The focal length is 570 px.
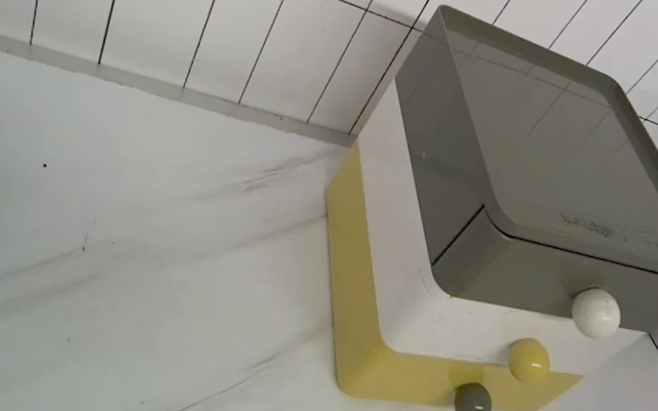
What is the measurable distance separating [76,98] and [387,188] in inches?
11.00

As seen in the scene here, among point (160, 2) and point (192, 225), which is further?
point (160, 2)

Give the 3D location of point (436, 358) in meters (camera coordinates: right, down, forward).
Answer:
(0.079, 0.100, 0.421)

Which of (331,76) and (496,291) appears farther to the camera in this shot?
(331,76)

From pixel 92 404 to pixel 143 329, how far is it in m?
0.054

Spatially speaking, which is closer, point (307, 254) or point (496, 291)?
point (496, 291)

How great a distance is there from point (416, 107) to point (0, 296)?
0.965 ft

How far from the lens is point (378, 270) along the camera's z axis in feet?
1.354

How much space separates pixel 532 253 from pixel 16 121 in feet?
1.292

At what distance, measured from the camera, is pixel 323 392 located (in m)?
0.448

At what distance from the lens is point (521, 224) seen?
31.0cm

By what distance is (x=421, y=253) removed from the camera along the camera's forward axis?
1.197 ft

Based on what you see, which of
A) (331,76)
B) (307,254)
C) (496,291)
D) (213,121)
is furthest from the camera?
(331,76)

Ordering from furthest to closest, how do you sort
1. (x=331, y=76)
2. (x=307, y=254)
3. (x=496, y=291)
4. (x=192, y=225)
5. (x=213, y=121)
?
(x=331, y=76)
(x=213, y=121)
(x=307, y=254)
(x=192, y=225)
(x=496, y=291)

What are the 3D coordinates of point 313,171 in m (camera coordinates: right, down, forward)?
(-0.012, -0.034, 0.577)

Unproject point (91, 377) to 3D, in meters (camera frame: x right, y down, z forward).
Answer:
(-0.144, 0.097, 0.387)

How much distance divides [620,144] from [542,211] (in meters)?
0.139

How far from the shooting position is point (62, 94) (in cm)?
49.9

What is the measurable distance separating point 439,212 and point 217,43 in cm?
30.8

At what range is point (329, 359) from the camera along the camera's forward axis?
0.466m

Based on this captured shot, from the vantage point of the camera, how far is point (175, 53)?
0.560 m

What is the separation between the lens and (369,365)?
41.9 centimetres

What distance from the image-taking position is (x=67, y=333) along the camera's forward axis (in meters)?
0.394
